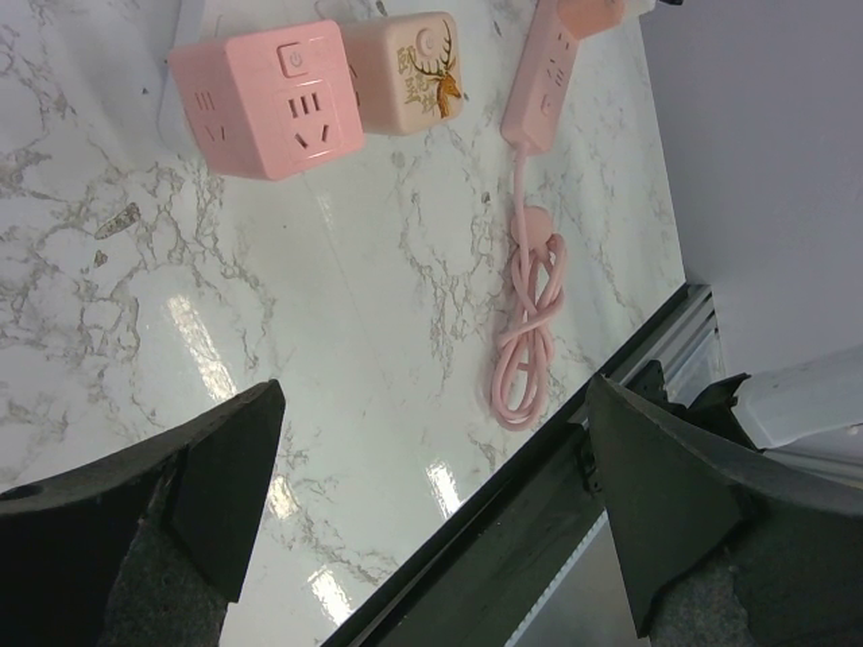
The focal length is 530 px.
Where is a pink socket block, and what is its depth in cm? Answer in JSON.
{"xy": [267, 97], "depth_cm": 22.4}
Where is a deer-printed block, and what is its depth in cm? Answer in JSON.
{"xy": [402, 57], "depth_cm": 27.1}
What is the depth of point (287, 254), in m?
0.335
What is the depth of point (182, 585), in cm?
9.1
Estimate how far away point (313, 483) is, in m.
0.351
